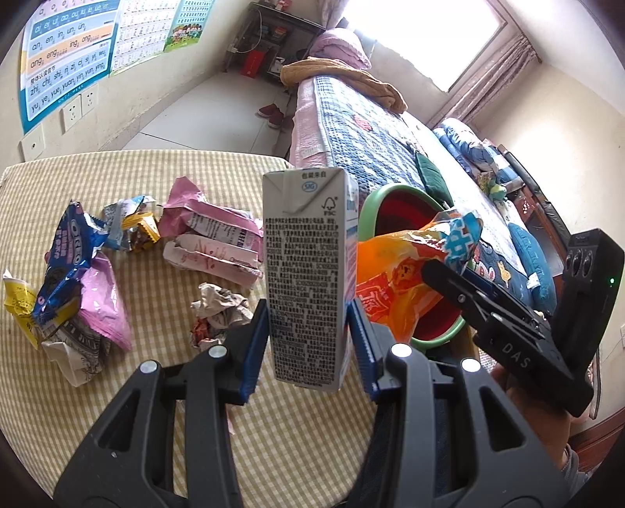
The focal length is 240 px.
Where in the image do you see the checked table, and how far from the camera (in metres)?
(297, 429), 0.200 metres

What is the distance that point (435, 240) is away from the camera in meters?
0.153

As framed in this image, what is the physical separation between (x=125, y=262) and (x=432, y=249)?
0.295m

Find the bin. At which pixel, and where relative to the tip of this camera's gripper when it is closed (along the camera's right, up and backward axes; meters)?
(390, 210), offset (0.136, 0.094, -0.262)

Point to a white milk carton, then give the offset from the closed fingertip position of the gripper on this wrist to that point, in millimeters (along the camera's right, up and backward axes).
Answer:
(308, 273), offset (-1, 23, 31)

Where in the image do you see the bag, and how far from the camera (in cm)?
(402, 269), 16.4 cm

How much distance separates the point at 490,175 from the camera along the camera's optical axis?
5.111 feet

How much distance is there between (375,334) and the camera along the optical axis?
0.092 meters

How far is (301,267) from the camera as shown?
3.94 inches

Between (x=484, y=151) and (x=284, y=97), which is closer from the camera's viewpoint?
(x=484, y=151)

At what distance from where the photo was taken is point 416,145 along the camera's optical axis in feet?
3.431

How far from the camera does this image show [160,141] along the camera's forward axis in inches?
35.71

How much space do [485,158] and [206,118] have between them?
2039mm

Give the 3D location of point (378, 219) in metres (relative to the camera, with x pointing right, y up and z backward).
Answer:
(0.119, 0.046, -0.412)

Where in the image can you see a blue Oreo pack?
(70,254)

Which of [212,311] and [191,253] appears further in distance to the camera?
[191,253]

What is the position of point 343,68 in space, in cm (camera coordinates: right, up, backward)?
(18.0, 97.9, -106.1)

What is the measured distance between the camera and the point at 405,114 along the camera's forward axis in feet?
4.974

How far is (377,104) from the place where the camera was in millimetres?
1152

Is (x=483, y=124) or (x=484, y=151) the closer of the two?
(x=484, y=151)

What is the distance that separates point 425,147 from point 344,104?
65.0 cm

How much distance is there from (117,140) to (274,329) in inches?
43.99
